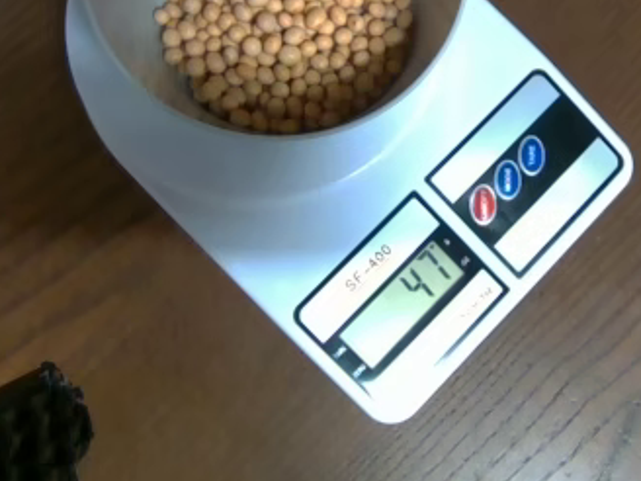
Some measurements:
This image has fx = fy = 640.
[INFO] gripper advance to level with the scale at pixel [387, 225]: 146 mm
[INFO] fingertip proximity the bowl at pixel [192, 153] or the display at pixel [427, 278]: the bowl
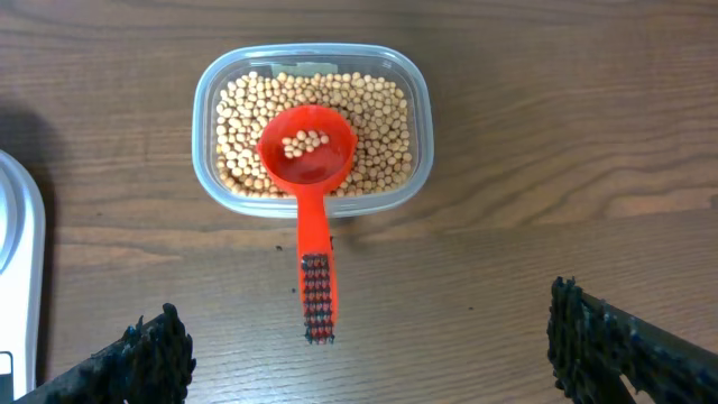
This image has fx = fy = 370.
[INFO] gripper advance to level with the white scale at pixel [20, 201]: 168 mm
[INFO] fingertip proximity the bowl at pixel [300, 60] or the red scoop at pixel [310, 174]: the red scoop
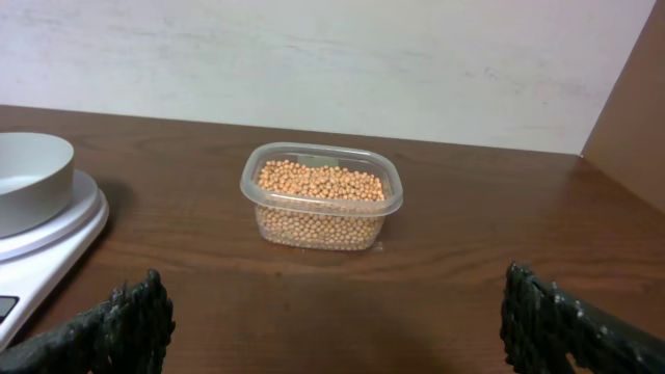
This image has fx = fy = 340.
[INFO] gripper advance to level with the scale at pixel [40, 250]: 158 mm
